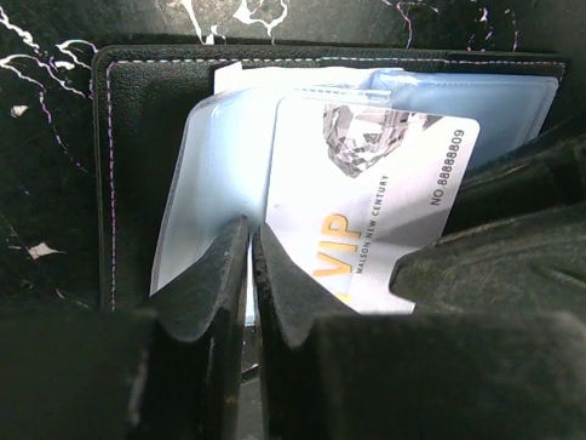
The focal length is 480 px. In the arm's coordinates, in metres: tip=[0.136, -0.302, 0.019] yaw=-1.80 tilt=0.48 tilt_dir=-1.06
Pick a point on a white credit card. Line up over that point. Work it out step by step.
White credit card: pixel (366, 178)
Spot straight below the gripper: (243, 223)
Gap right in the image ≈ 0.033 m
Gap up in the image ≈ 0.019 m
Image right, in the arm's axes = (cos(yaw), sin(yaw)) = (cos(-1.80), sin(-1.80)) = (-0.227, -0.974)
Image up, in the arm's axes = (-sin(yaw), cos(yaw)) = (0.974, -0.227)
Move = gap right * image right + gap up * image up = 0.033 * (-0.227, -0.974) + 0.019 * (0.974, -0.227) = (0.011, -0.036) m
Goal = tip + move = (0.136, -0.302) + (0.011, -0.036) = (0.147, -0.338) m
Distance to move = sqrt(0.011^2 + (-0.036)^2) = 0.038 m
Lined up to begin with (within 0.02 m)? 0.038 >= 0.02, so no
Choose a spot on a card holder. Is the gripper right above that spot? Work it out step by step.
Card holder: pixel (148, 87)
Spot straight below the gripper: (243, 223)
Gap right in the image ≈ -0.025 m
Gap up in the image ≈ 0.050 m
Image right, in the arm's axes = (cos(yaw), sin(yaw)) = (cos(-1.80), sin(-1.80)) = (-0.227, -0.974)
Image up, in the arm's axes = (-sin(yaw), cos(yaw)) = (0.974, -0.227)
Move = gap right * image right + gap up * image up = -0.025 * (-0.227, -0.974) + 0.050 * (0.974, -0.227) = (0.054, 0.013) m
Goal = tip + move = (0.136, -0.302) + (0.054, 0.013) = (0.190, -0.289) m
Distance to move = sqrt(0.054^2 + 0.013^2) = 0.056 m
Lined up (within 0.02 m)? 0.056 >= 0.02, so no
